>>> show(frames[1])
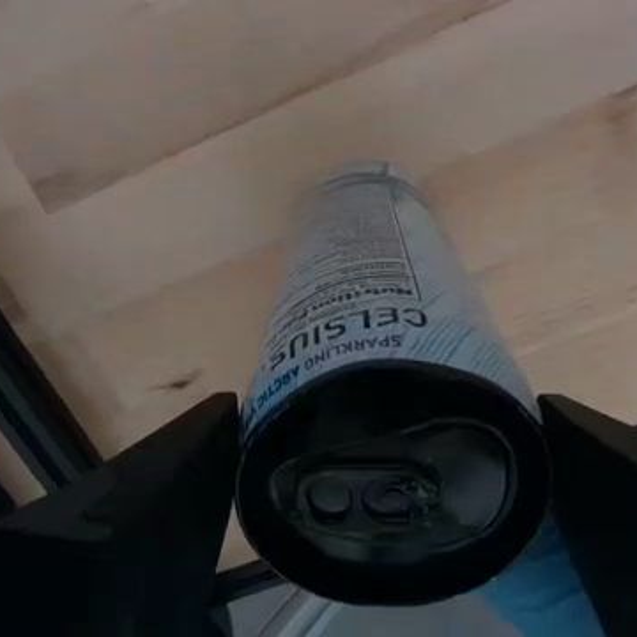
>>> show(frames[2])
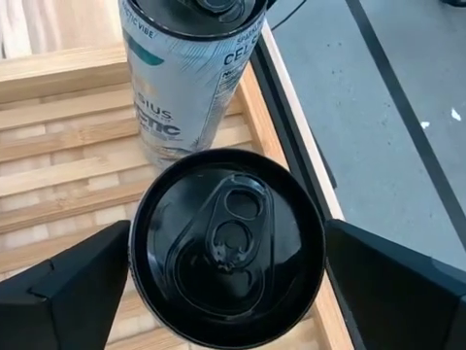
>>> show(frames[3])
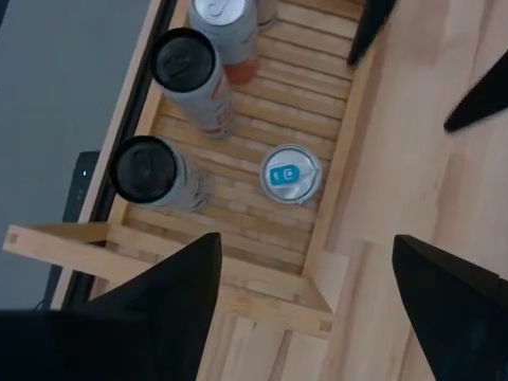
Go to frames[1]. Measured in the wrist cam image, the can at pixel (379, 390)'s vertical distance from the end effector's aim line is 0.5 inches up.
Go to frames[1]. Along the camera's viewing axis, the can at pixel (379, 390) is 3.8 inches out.
